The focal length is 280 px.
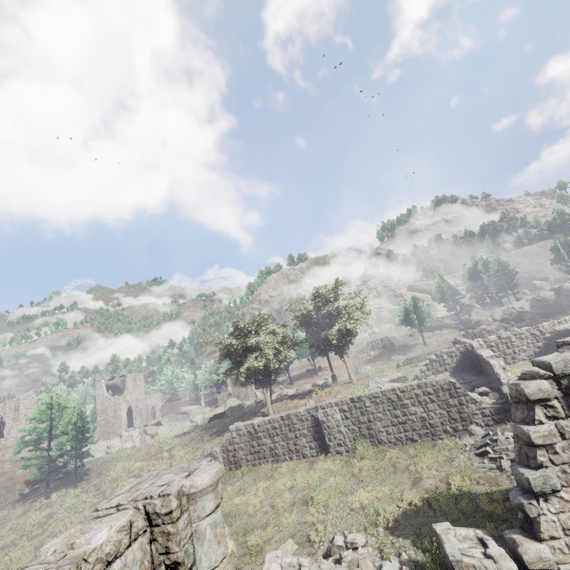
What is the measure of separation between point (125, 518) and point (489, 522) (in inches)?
468

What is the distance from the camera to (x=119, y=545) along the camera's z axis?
10.4ft

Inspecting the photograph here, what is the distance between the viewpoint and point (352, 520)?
11.6 meters

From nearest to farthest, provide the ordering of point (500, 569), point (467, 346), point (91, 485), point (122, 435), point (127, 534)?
point (127, 534) < point (500, 569) < point (467, 346) < point (91, 485) < point (122, 435)

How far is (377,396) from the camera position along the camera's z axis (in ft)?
55.4

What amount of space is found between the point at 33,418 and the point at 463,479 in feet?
127

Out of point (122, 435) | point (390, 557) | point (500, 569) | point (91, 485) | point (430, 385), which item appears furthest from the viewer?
point (122, 435)

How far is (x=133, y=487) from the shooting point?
452 cm

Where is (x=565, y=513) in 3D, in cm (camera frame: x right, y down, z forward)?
(669, 544, 679)

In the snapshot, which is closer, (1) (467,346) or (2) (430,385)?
(2) (430,385)

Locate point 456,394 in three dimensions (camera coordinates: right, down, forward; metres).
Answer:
(9.14, 5.86, 15.19)

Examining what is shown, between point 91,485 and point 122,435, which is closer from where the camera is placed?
point 91,485

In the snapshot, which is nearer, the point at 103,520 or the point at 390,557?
the point at 103,520

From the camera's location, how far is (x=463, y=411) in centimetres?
1498

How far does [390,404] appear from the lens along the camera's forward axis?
54.2 feet

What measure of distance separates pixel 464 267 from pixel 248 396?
6218 cm

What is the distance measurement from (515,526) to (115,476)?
108 feet

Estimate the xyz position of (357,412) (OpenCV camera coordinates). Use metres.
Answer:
(4.40, 7.74, 17.27)

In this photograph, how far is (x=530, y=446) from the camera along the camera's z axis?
7348 mm

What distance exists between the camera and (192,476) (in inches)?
169

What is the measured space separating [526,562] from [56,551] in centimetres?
955

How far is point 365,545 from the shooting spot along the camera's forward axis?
10.1 metres

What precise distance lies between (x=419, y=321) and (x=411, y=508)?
4395 cm
